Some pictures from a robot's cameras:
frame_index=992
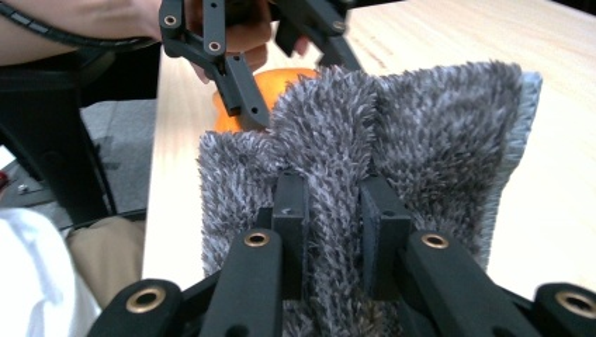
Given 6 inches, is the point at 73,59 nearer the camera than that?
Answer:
No
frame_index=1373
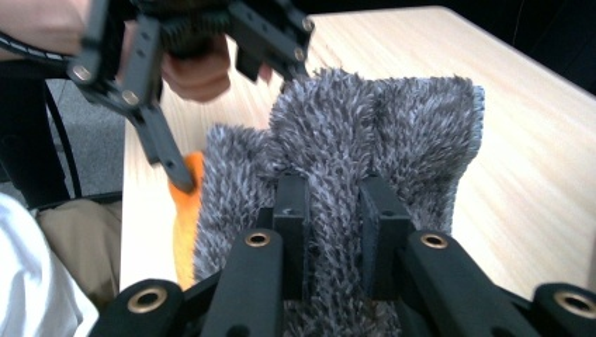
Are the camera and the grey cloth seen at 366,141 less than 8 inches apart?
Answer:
Yes
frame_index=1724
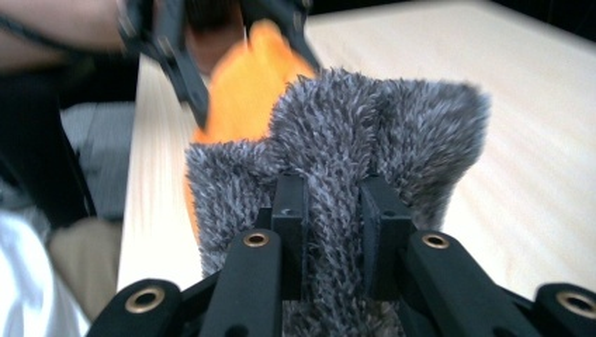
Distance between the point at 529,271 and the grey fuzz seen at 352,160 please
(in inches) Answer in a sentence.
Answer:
It comes to 7.3 inches.
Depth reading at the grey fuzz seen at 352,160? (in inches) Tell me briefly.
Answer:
3.5 inches.
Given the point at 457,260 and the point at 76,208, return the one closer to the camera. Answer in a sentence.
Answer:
The point at 457,260 is closer to the camera.
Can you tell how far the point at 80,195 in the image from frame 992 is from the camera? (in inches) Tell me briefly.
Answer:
17.8 inches from the camera.
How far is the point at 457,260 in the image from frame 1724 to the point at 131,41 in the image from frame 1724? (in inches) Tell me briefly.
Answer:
Looks like 6.8 inches.
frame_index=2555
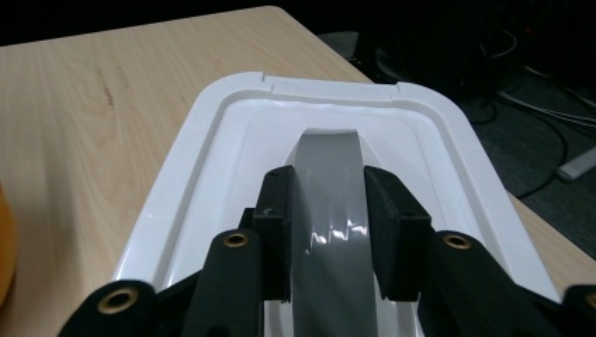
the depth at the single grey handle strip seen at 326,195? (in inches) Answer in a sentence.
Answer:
The camera is 3.6 inches from the single grey handle strip seen at 326,195.
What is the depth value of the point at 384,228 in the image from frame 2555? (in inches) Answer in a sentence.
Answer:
I'd estimate 3.1 inches.
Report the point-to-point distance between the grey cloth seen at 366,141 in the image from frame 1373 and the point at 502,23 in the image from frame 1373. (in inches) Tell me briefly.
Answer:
Estimated: 66.9 inches.
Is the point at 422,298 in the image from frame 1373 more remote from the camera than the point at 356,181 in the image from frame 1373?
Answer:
No
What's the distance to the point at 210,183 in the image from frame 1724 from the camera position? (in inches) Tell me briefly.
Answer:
Looks like 3.6 inches.
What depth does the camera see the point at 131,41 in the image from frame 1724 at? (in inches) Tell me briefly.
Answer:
Somewhere near 6.2 inches.
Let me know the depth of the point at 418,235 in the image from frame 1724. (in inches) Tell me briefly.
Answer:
2.9 inches, roughly.
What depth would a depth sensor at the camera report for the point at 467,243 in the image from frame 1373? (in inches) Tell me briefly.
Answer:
About 10.0 inches from the camera.
